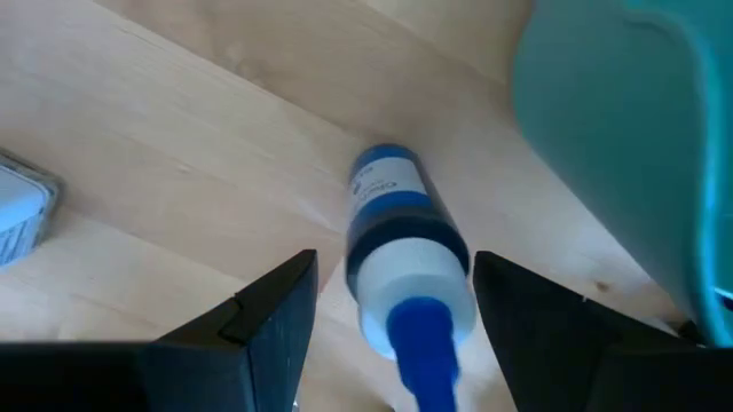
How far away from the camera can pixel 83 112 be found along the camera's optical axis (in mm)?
153

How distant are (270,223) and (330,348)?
7.9cm

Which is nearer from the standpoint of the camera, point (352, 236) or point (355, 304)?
point (352, 236)

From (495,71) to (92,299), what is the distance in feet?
0.72

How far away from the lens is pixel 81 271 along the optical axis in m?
0.18

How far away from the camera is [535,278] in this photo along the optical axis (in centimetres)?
8.5

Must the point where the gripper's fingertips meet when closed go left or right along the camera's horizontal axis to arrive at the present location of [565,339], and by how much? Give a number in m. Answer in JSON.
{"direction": "right", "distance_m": 0.025}

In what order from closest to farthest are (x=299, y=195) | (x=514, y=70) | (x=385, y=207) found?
(x=385, y=207) → (x=514, y=70) → (x=299, y=195)

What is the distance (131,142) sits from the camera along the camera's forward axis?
6.20 inches

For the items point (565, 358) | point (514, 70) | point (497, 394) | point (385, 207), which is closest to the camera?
point (565, 358)

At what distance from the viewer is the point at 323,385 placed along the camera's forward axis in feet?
0.69

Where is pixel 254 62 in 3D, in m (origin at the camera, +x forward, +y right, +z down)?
(0.146, -0.043, -0.056)

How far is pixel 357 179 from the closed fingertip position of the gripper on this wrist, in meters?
0.04

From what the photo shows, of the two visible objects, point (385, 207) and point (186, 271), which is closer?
point (385, 207)

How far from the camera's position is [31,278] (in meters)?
0.18

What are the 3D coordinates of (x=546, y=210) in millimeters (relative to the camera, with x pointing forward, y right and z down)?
(172, 84, 2)

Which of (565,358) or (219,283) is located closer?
(565,358)

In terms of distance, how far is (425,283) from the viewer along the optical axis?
0.257 ft

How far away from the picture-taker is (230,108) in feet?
0.50

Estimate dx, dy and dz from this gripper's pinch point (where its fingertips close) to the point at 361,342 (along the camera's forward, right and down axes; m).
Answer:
(0.091, -0.012, 0.056)

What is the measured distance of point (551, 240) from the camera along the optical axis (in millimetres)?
178

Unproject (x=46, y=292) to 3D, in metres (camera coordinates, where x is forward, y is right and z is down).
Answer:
(0.185, -0.159, 0.044)

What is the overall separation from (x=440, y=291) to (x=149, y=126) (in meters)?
0.14

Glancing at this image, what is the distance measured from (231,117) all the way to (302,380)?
0.15 metres

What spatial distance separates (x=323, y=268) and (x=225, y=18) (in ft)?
0.38

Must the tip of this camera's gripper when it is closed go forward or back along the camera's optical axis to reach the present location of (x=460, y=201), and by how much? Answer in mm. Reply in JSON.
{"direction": "forward", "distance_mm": 60}

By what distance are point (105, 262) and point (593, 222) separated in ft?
0.77
